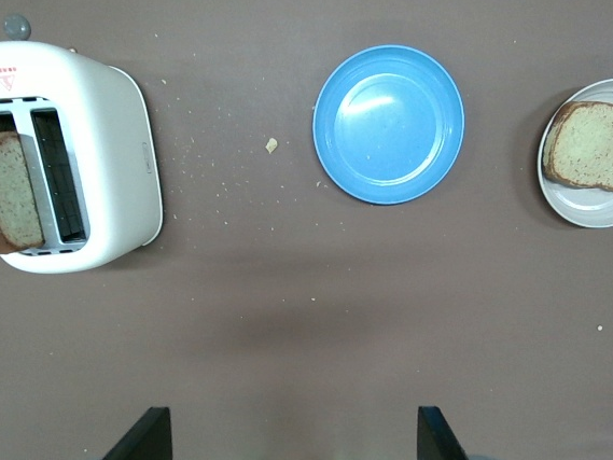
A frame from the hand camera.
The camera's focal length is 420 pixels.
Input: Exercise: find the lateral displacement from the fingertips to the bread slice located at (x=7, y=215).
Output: left by 27.1 cm
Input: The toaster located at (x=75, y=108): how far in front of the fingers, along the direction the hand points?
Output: 24.4 cm
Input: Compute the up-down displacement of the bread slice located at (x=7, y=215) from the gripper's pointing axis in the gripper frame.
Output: up by 8.1 cm
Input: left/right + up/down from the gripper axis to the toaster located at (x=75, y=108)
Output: left by 22.3 cm, up by 18.3 cm
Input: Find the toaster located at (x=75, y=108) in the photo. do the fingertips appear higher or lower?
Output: lower
